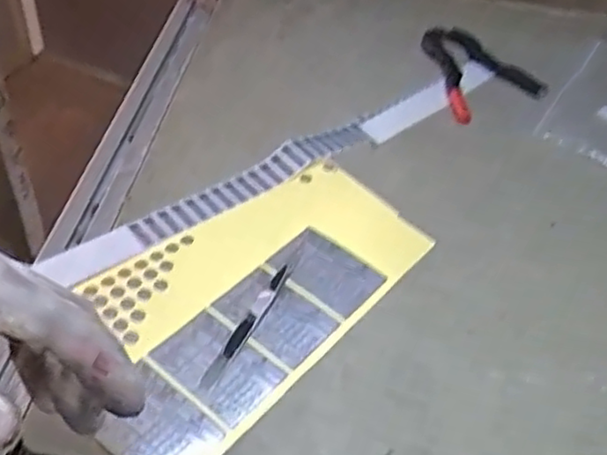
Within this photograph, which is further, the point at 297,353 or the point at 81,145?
the point at 81,145

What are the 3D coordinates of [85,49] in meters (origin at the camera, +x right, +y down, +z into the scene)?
(-0.505, -0.411, 1.609)

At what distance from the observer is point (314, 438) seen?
413mm

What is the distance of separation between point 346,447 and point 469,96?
425 mm

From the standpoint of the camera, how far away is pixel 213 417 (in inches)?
16.20

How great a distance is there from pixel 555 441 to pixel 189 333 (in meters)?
0.239

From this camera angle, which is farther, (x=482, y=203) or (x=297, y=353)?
(x=482, y=203)

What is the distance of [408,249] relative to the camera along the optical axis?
52.7 centimetres

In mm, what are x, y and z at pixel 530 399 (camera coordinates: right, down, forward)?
(147, 112, 451)

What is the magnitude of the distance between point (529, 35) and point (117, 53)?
99.2cm

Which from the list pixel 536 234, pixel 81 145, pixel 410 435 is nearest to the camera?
pixel 410 435

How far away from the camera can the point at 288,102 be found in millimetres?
720

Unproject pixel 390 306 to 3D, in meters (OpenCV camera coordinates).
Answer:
(0.062, 0.056, 0.494)

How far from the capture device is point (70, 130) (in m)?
1.605

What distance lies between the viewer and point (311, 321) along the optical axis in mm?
470

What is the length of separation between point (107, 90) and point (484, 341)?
4.309ft

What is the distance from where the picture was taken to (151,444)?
1.290 ft

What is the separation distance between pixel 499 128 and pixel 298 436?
0.384 meters

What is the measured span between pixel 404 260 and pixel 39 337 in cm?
30.6

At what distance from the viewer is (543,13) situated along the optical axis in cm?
88.6

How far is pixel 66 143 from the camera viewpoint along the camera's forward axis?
160.1cm

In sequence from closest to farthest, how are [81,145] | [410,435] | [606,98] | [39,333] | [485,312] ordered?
[39,333]
[410,435]
[485,312]
[606,98]
[81,145]
